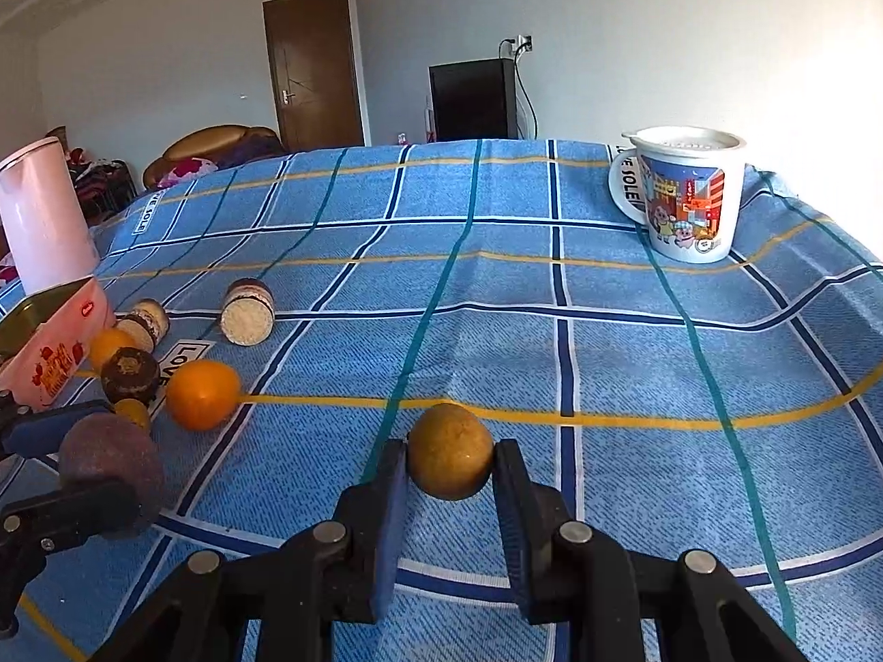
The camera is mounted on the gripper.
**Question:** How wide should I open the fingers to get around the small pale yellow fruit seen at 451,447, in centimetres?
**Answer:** 2.3

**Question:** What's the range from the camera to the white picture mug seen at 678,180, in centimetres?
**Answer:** 25.1

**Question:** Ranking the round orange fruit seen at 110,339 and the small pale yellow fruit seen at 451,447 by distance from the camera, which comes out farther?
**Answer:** round orange fruit

